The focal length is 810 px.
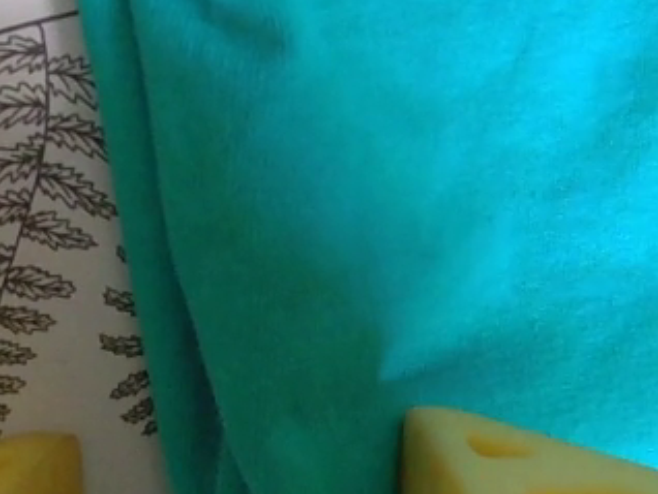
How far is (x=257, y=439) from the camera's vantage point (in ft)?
0.296

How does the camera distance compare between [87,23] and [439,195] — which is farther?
[439,195]

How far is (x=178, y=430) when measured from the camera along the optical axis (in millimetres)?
94

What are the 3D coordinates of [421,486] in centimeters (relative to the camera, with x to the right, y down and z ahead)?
(0.9, 2.4, 8.8)

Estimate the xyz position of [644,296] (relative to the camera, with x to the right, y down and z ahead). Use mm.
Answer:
(40, 6, 112)

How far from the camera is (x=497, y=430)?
0.288ft

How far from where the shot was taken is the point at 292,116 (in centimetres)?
8.5

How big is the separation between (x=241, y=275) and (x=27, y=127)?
0.090 feet

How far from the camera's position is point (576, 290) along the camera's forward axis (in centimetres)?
10.8

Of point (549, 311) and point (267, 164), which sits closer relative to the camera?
point (267, 164)

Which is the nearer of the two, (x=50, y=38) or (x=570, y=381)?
(x=50, y=38)

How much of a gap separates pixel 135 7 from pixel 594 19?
2.25 inches

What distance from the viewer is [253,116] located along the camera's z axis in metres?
0.083

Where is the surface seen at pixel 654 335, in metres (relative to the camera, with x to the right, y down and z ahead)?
(0.042, 0.011, 0.113)

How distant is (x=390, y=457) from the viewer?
98 mm

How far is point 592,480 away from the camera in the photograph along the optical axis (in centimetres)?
7.8

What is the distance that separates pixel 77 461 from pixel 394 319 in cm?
4.0

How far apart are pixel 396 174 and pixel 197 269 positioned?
0.026 meters

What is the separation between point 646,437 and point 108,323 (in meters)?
0.072

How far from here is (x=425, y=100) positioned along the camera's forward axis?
0.094 metres

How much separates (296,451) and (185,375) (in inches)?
0.59
